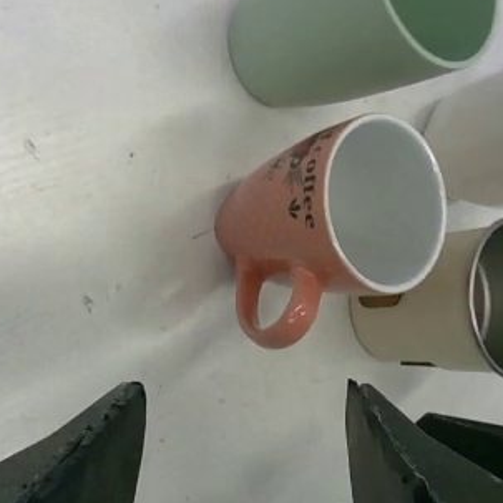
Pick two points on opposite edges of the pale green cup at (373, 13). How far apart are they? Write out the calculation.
True span: about 11.4 cm
Edge pixels: (234, 13), (495, 13)
Apparent span = 495 - 234 = 261 px
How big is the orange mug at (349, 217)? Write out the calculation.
True span: about 9.5 cm
Edge pixels: (236, 270), (441, 175)
Apparent span = sqrt((441 - 236)^2 + (270 - 175)^2) = 226 px
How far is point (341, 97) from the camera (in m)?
0.289
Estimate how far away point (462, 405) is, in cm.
41.5
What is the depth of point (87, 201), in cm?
26.5
